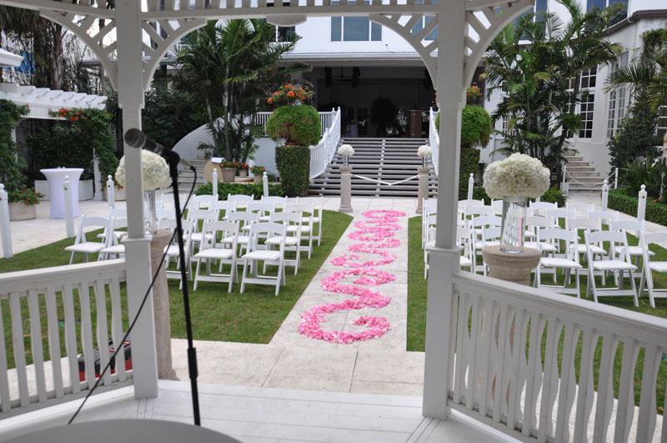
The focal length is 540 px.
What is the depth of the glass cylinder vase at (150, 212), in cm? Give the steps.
Endpoints: (149, 190), (152, 234)
Actual size ≈ 35.7 cm
Size in the image = √((152 − 149)² + (234 − 190)²) = 44 px
Distance from the camera = focal length × actual size / size in the image = 540 × 35.7 / 44 = 438.1 cm
